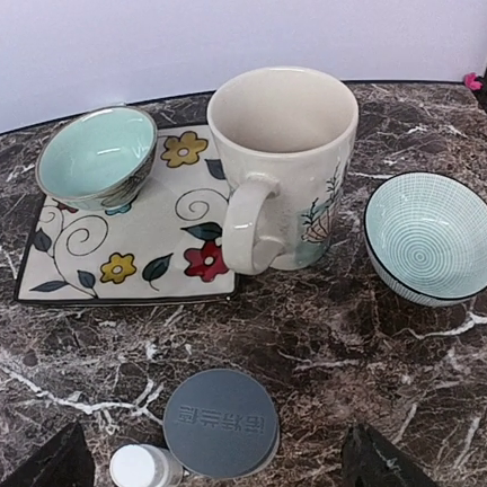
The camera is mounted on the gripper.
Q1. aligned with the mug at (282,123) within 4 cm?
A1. No.

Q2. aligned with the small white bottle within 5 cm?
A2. No.

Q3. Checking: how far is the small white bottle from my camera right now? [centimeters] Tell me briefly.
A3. Depth: 19.5 cm.

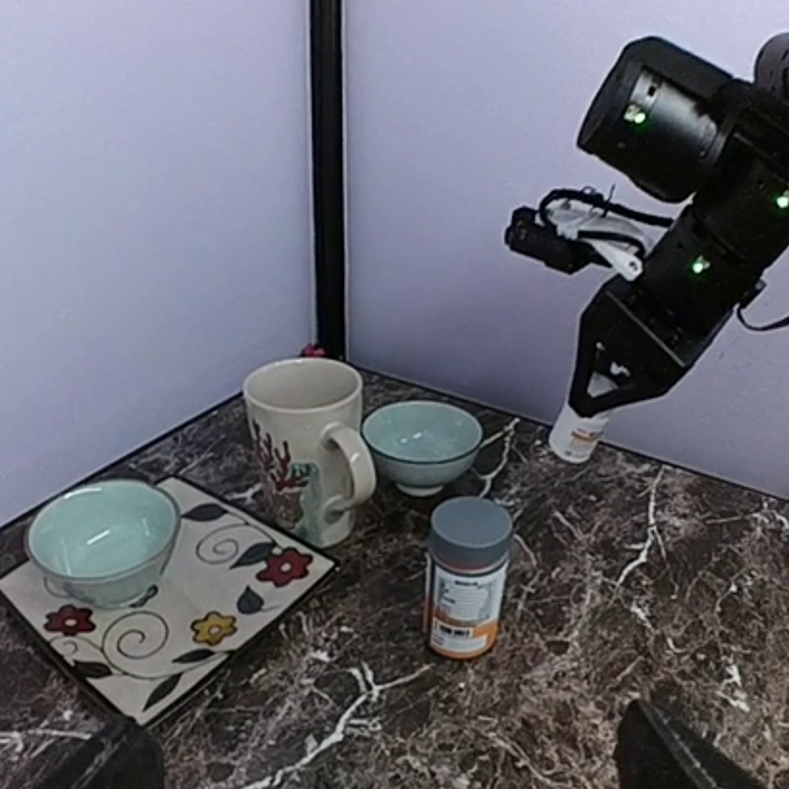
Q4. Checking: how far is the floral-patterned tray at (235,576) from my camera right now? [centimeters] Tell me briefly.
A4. Depth: 49.7 cm.

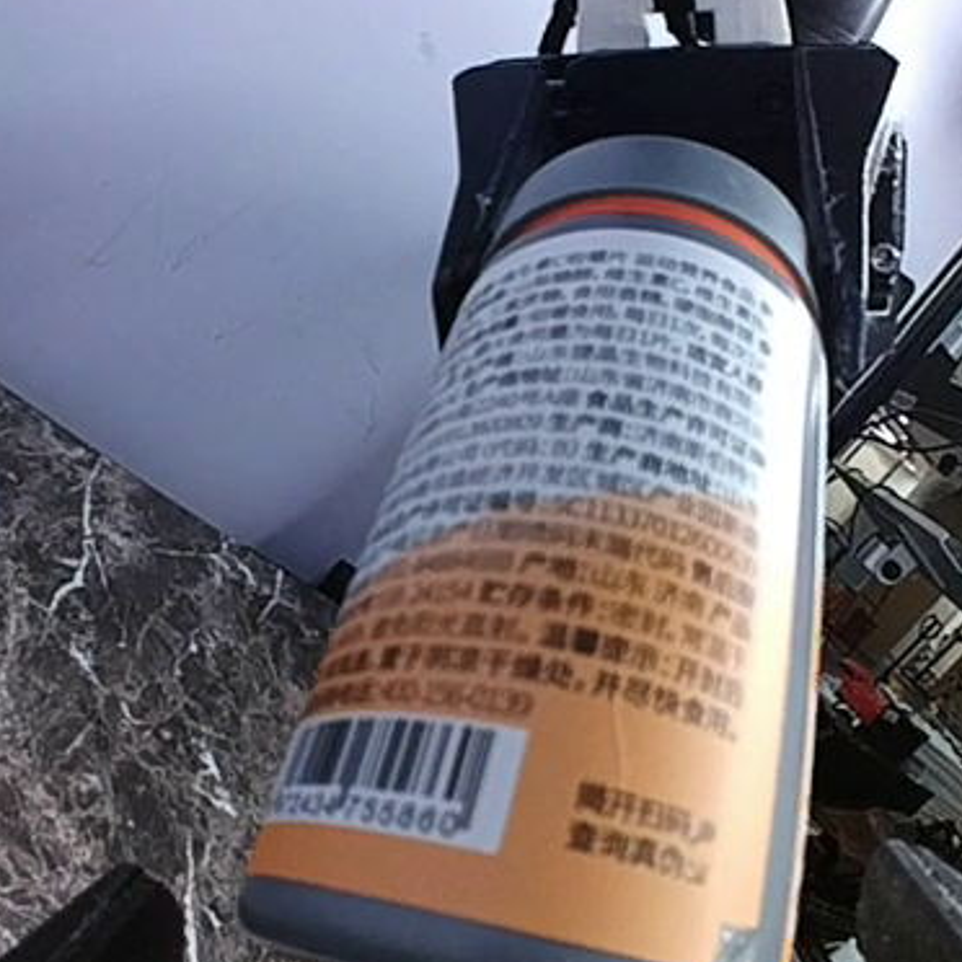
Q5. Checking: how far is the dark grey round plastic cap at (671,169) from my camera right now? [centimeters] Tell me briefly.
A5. Depth: 11.1 cm.

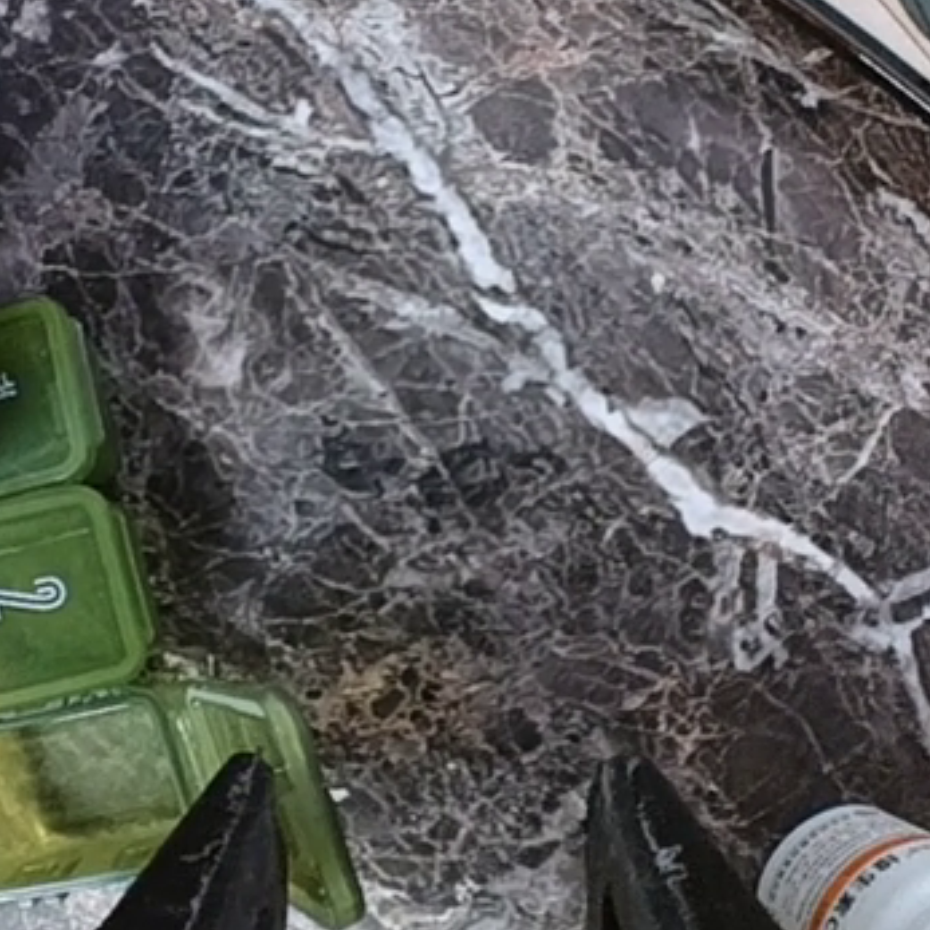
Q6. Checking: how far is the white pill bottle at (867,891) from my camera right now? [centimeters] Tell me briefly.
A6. Depth: 10.8 cm.

